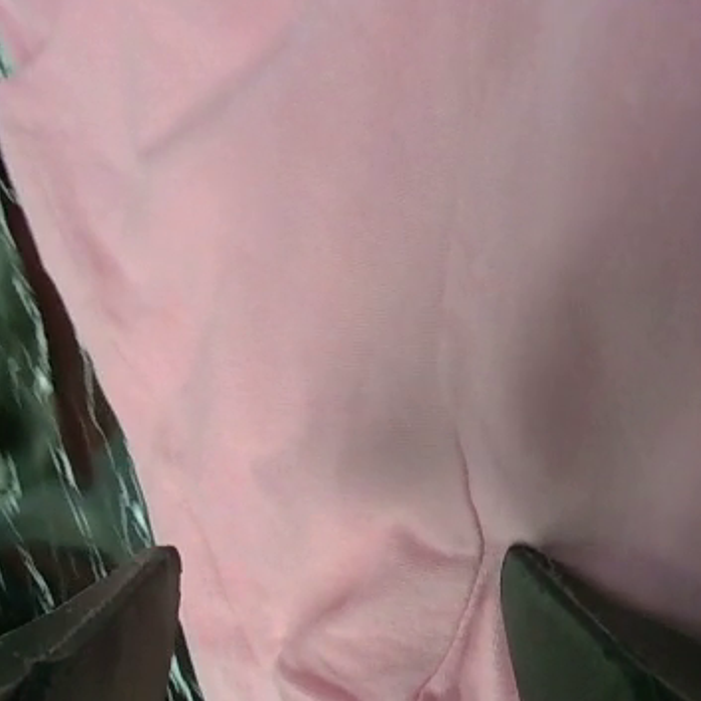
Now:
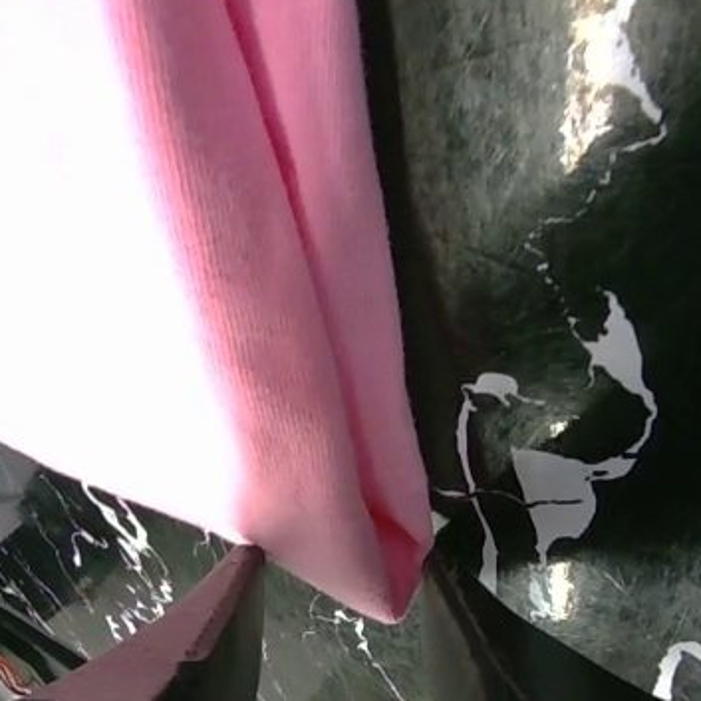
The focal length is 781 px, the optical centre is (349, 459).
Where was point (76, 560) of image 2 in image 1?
out of view
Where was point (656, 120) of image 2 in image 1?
out of view
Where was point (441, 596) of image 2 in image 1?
on the gripper
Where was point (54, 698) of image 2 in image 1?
on the gripper
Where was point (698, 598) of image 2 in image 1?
out of view
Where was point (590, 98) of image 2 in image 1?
out of view
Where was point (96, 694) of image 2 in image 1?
on the gripper
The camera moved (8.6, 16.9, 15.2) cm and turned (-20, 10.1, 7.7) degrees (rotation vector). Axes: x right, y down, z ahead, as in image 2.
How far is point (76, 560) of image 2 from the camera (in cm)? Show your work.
Match in image 1: out of view, so can't triangulate
Estimated depth ≈ 30.3 cm
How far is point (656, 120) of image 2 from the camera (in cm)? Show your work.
Match in image 1: out of view, so can't triangulate
Estimated depth ≈ 7.6 cm
